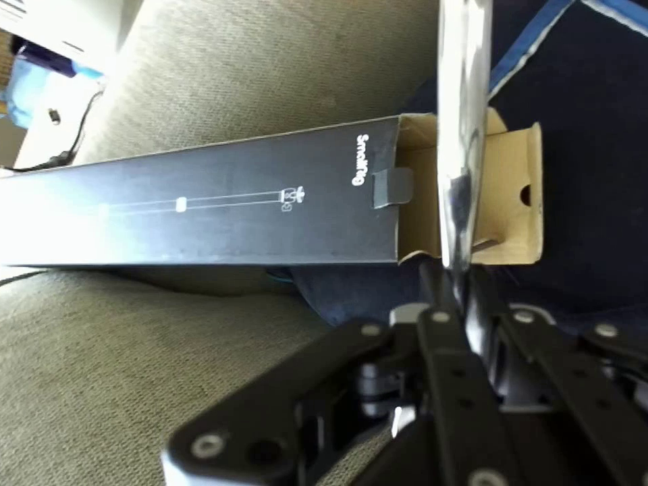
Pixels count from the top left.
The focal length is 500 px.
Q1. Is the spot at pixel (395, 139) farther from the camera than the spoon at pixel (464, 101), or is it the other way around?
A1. The spot at pixel (395, 139) is further.

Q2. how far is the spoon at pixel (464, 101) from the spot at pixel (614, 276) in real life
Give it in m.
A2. Around 0.183 m, point to point.

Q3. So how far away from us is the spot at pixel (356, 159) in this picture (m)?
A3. The depth is 0.295 m.

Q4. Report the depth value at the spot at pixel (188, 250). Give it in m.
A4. About 0.359 m.

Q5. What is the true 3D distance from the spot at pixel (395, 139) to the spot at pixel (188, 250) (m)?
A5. Somewhere around 0.170 m.

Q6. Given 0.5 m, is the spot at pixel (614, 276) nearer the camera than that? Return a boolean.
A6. true

